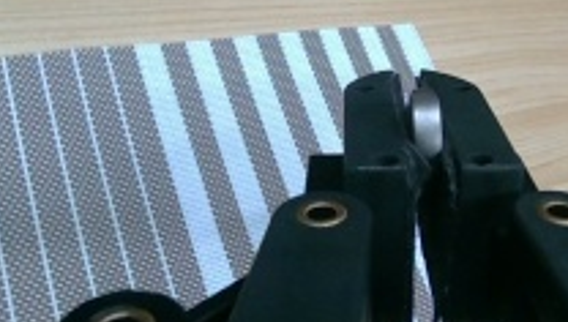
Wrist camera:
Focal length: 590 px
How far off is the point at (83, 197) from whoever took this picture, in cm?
23.7 cm.
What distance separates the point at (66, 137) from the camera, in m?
0.246 m.
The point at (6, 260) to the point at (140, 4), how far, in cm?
12.7 cm.
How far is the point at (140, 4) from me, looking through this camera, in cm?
28.3 cm.
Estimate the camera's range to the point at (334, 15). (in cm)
31.3 cm.
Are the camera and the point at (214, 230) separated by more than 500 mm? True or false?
False.
